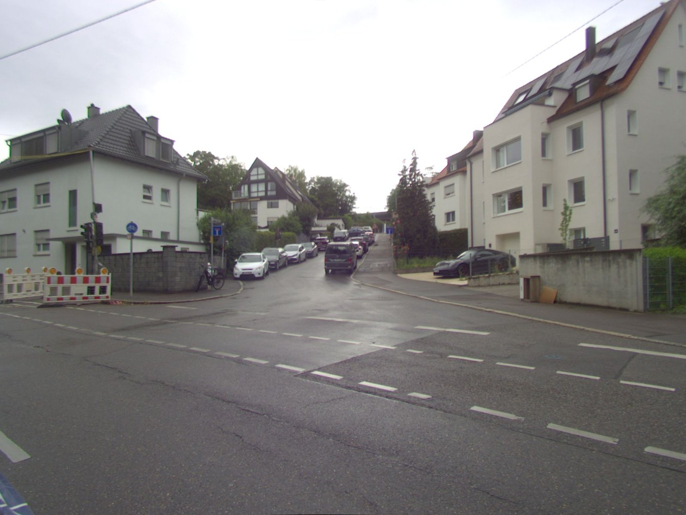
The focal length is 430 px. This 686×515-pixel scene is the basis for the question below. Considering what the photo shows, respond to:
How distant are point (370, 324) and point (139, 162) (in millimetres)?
22435

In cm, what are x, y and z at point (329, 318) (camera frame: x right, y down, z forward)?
(-35, 145, 1052)

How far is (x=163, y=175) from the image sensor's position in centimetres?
2852

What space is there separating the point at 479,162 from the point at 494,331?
26.9 metres

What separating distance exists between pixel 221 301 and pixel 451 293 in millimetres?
8745

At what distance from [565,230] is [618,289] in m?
12.1

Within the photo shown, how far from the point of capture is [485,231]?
32.3 m

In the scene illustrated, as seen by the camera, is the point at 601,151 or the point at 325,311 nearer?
the point at 325,311

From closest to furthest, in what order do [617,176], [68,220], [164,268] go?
[164,268] < [617,176] < [68,220]

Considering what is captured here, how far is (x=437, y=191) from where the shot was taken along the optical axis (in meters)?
50.0

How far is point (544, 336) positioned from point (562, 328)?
1024 mm

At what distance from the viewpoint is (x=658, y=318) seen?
959 cm

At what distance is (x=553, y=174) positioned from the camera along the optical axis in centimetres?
2625

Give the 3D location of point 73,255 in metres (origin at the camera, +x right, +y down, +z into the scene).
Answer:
(-16.42, -0.14, 25.24)

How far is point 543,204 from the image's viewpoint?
26.0 metres

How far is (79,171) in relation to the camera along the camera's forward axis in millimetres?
24602

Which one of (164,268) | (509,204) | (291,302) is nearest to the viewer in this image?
(291,302)

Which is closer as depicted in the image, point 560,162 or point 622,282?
point 622,282

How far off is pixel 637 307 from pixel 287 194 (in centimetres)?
6080

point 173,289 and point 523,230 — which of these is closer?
point 173,289

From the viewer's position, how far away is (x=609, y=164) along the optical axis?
896 inches

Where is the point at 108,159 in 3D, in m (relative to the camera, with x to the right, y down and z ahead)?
(-14.00, -5.65, 24.84)

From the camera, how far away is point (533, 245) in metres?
25.7
